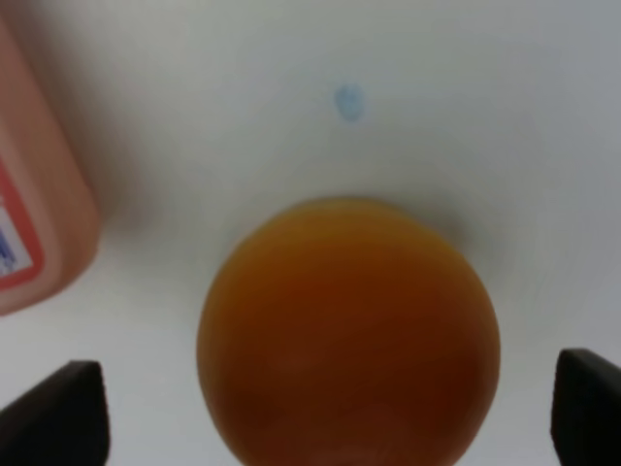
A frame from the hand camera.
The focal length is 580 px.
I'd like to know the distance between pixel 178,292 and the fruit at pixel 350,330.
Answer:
Approx. 2 inches.
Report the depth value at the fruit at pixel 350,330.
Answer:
Approx. 5 inches.
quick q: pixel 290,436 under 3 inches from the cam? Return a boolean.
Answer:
False
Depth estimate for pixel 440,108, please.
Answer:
Approx. 6 inches.
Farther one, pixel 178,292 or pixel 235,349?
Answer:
Pixel 178,292.
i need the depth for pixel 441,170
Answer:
Approx. 6 inches.
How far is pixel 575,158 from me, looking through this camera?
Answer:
Approx. 6 inches.
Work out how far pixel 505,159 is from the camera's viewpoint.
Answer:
Approx. 6 inches.
